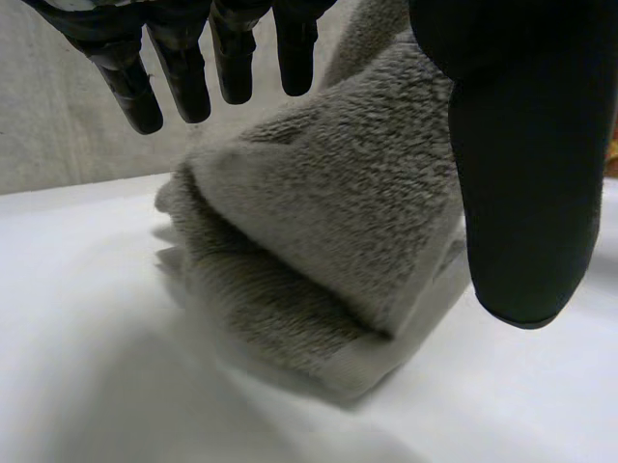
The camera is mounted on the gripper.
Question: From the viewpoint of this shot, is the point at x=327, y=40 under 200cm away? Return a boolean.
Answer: True

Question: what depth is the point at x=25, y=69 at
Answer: 52.9cm.

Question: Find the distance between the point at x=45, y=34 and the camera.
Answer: 53.4cm.

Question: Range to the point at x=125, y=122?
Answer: 62.6cm.

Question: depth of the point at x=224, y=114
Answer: 73.0cm.

